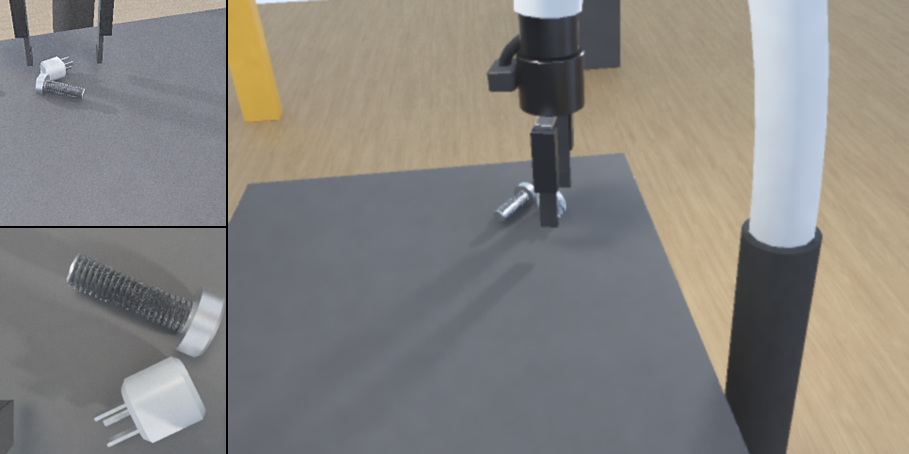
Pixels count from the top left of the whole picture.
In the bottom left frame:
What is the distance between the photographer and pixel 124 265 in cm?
16.8

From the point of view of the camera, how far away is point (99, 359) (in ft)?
0.567

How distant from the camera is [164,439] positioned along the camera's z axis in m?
0.175

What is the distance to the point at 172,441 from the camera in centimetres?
17.5

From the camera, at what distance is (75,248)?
0.552 ft

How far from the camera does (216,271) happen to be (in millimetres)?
165

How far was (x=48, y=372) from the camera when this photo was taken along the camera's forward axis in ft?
0.575

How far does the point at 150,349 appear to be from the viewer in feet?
0.561

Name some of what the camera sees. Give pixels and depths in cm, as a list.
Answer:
- plug (155, 402): 14.5 cm
- bolt (166, 308): 14.8 cm

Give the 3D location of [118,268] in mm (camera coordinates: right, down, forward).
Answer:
(3, -36, 168)
